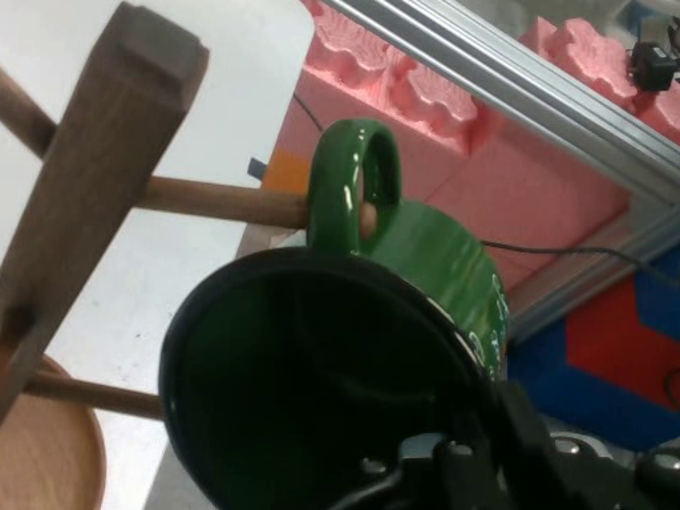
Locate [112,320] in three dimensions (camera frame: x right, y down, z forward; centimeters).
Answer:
(-14.0, 4.1, 50.0)

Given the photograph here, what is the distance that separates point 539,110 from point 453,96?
0.535ft

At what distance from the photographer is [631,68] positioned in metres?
1.11

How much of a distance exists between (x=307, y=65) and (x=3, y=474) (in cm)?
79.1

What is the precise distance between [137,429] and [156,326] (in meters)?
0.07

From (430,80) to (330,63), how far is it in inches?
5.77

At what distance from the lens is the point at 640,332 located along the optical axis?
1.18 metres

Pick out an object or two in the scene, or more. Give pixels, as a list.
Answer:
- handle [355, 182]

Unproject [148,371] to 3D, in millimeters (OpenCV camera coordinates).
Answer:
(-117, 71, 493)

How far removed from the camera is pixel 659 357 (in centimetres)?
121.3

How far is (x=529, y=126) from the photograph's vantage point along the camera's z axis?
103.3 centimetres

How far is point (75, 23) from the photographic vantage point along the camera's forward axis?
601 millimetres

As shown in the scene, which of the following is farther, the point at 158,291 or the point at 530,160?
the point at 530,160

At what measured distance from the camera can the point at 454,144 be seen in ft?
3.80

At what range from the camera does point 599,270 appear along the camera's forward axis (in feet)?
4.01

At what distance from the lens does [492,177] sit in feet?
3.87

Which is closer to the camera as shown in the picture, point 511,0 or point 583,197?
point 583,197

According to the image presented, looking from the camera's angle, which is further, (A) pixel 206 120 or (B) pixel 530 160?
(B) pixel 530 160
